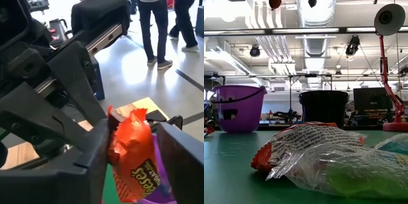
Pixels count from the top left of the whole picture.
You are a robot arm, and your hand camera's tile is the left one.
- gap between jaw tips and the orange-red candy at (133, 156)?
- 0.019 m
